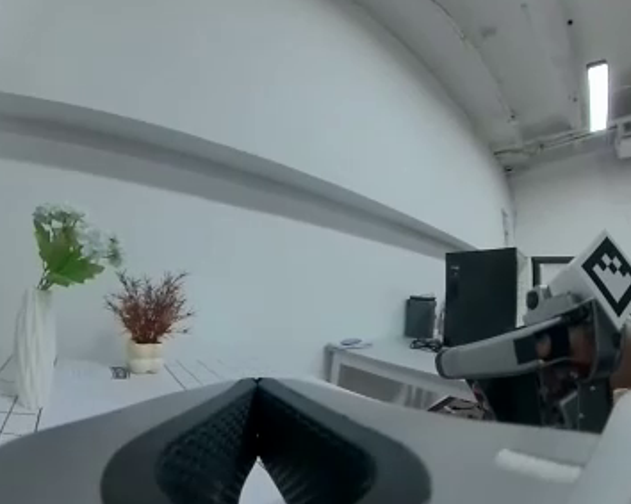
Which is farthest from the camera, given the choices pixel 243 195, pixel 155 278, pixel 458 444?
pixel 243 195

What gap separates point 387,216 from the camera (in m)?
1.446

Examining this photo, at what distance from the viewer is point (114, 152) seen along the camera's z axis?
65.9 cm

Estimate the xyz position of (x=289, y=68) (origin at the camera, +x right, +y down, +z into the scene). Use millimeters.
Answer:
(-77, -724, 939)

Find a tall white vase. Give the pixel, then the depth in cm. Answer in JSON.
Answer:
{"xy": [34, 346], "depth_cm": 23.7}

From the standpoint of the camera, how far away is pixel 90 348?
594 mm

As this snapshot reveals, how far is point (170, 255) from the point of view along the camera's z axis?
2.544ft

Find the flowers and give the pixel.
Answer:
(66, 244)

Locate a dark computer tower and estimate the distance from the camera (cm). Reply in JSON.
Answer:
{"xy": [478, 300], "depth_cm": 120.2}

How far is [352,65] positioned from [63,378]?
163.0cm

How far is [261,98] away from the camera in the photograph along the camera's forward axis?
84.4 cm

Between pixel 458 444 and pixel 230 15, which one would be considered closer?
pixel 458 444

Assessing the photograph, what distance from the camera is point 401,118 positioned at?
1.459 meters

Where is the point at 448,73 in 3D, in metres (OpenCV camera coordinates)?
(1.163, -1.463, 1.973)

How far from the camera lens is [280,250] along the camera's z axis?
1065mm

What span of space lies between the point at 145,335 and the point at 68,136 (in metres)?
0.653

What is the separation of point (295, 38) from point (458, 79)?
1.766 meters

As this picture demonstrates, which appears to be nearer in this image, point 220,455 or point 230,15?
point 220,455

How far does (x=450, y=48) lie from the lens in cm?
172.4

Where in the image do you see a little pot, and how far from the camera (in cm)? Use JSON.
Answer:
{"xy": [147, 353], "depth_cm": 52.3}

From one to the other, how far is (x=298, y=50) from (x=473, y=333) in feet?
4.770
